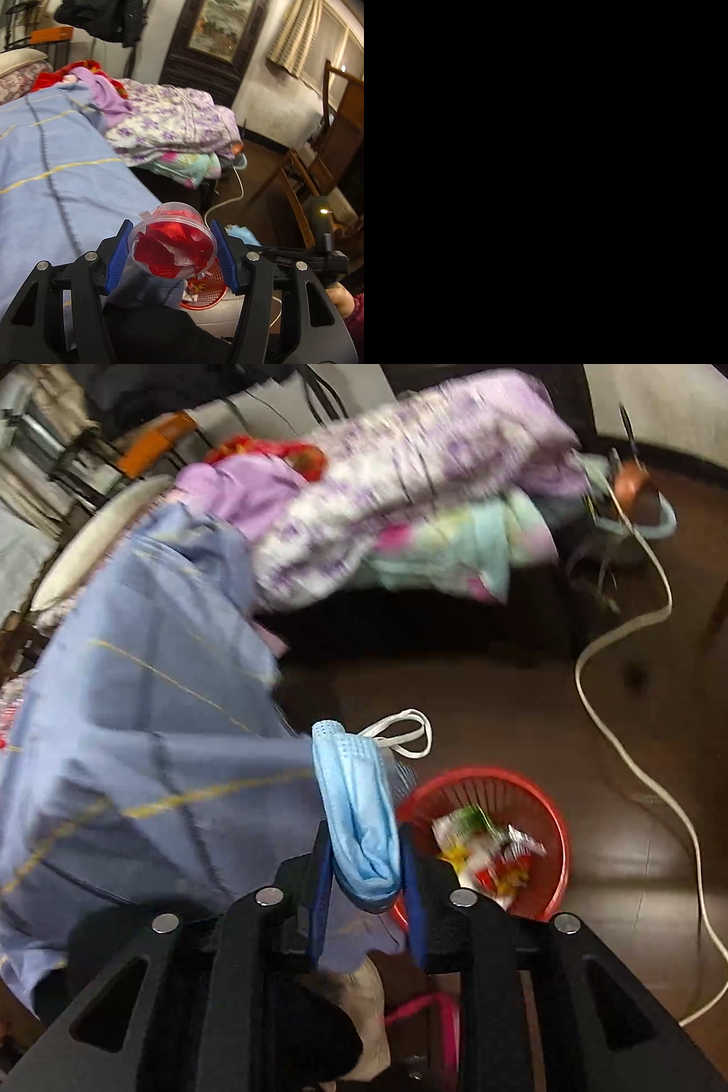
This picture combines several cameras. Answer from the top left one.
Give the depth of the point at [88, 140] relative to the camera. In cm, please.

22.9 centimetres

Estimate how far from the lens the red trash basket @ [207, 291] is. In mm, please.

509 millimetres

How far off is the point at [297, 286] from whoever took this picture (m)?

0.051 metres

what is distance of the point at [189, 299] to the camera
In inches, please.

19.0 inches

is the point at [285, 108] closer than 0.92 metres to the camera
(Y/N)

N

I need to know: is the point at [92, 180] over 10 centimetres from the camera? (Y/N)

Y

